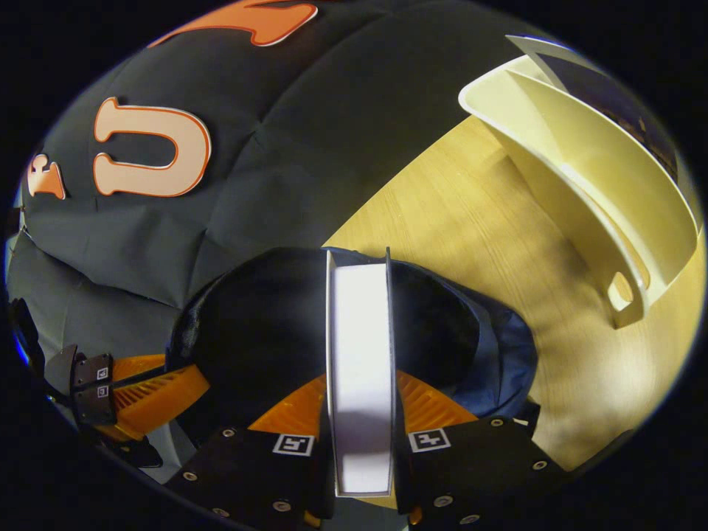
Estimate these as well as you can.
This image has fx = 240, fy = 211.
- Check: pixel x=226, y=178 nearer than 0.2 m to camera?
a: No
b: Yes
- a
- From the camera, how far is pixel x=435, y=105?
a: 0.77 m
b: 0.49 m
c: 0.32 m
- c
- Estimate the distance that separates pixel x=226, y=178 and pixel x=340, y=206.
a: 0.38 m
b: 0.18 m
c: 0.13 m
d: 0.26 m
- d
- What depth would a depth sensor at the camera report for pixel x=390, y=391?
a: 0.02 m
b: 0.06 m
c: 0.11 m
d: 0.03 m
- c
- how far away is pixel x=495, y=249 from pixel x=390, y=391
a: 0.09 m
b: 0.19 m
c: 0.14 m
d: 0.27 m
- d
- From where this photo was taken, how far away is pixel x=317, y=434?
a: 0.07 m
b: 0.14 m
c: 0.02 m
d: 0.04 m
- a
